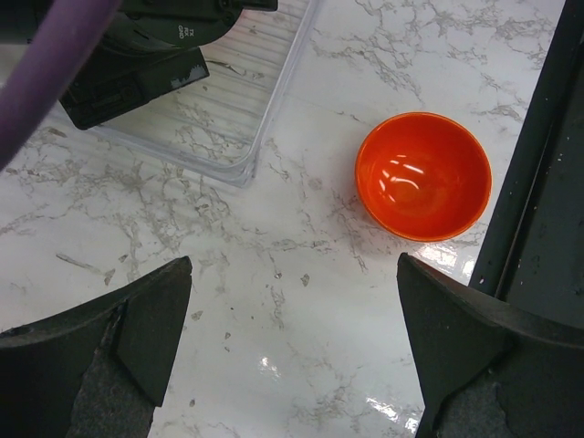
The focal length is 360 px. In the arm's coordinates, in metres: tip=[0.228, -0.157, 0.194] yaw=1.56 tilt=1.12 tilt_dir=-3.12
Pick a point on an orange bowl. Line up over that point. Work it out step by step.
Orange bowl: pixel (422, 171)
Spot straight below the gripper: (307, 287)
Offset right in the image: about 0.108 m
Offset up in the image: about 0.104 m
Image right, in the arm's axes = (cos(yaw), sin(yaw)) = (cos(1.56), sin(1.56)) = (0.011, 1.000)
Image up, in the arm's axes = (-sin(yaw), cos(yaw)) = (-1.000, 0.011)
Move = offset right * image right + offset up * image up = 0.108 * (0.011, 1.000) + 0.104 * (-1.000, 0.011) = (-0.103, 0.109) m
Target = tip + move = (0.228, -0.157) + (-0.103, 0.109) = (0.125, -0.048) m
Distance to move = sqrt((-0.103)^2 + 0.109^2) = 0.150 m
Lined up before the move (within 0.02 m)? 0.150 >= 0.02, so no
